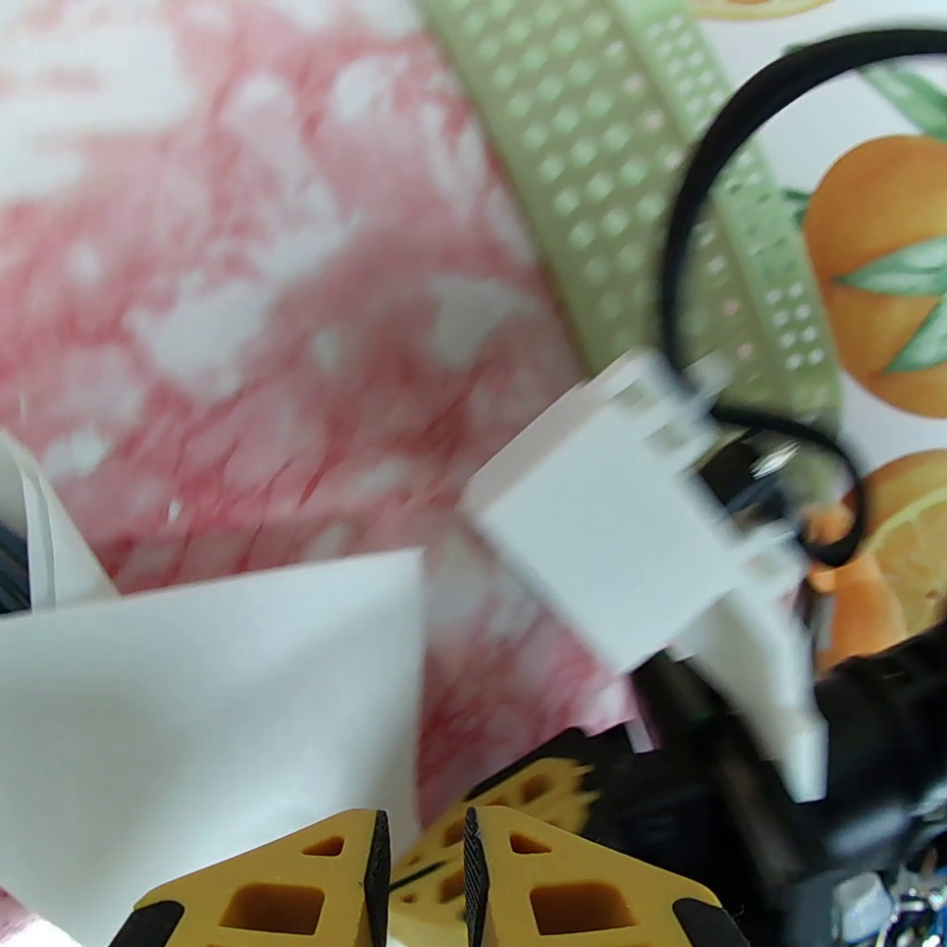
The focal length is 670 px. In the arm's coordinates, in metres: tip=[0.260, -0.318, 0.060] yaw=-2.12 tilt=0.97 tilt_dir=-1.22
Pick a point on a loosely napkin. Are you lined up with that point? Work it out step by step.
Loosely napkin: at (103, 745)
Going straight down, the gripper lands at: (225, 764)
Offset right in the picture ≈ -0.029 m
Offset up in the picture ≈ 0.005 m
Picture right, in the arm's axes = (cos(yaw), sin(yaw)) = (cos(-2.12), sin(-2.12)) = (-0.522, -0.853)
Picture up, in the arm's axes = (-sin(yaw), cos(yaw)) = (0.853, -0.522)
Move = offset right × picture right + offset up × picture up = -0.029 × (-0.522, -0.853) + 0.005 × (0.853, -0.522) = (0.019, 0.022) m
Goal = tip + move = (0.260, -0.318) + (0.019, 0.022) = (0.279, -0.296) m
Distance to move = √(0.019² + 0.022²) = 0.029 m
Lined up (within 0.02 m)? 0.029 ≥ 0.02, so no
